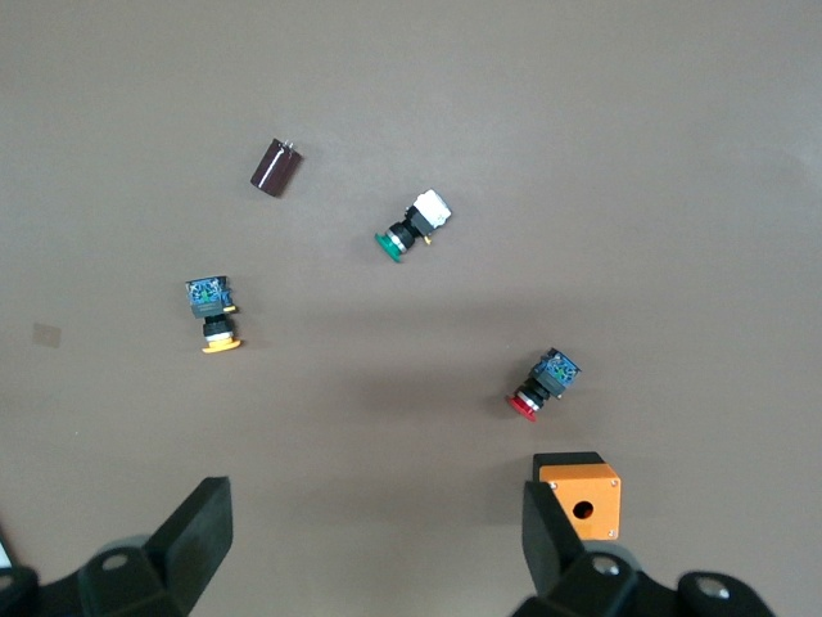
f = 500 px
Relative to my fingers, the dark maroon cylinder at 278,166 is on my left.
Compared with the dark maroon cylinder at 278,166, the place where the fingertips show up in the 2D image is lower.
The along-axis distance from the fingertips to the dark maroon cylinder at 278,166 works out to 35 centimeters.
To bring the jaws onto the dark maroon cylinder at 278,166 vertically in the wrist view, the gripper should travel 16 centimeters up.
